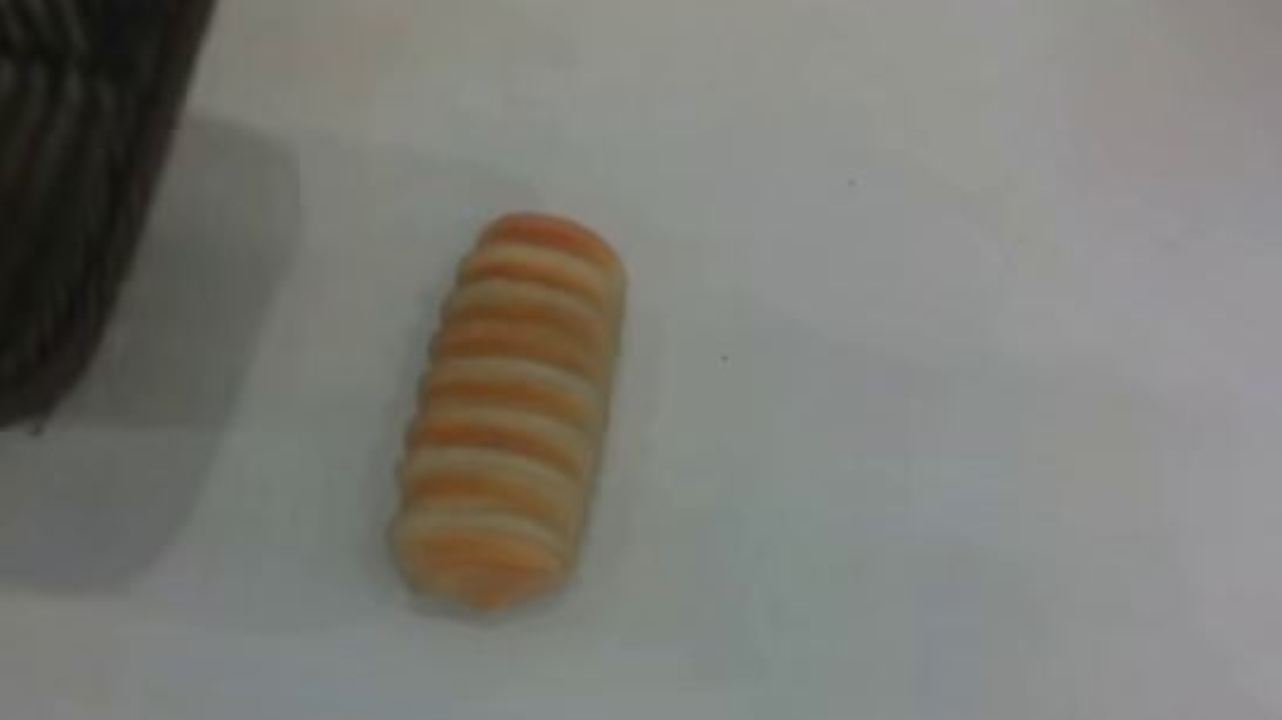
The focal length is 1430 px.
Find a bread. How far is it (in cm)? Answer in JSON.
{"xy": [506, 407], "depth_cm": 46.6}
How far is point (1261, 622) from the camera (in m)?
0.487
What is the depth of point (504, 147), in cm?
56.4
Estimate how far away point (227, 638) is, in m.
0.471
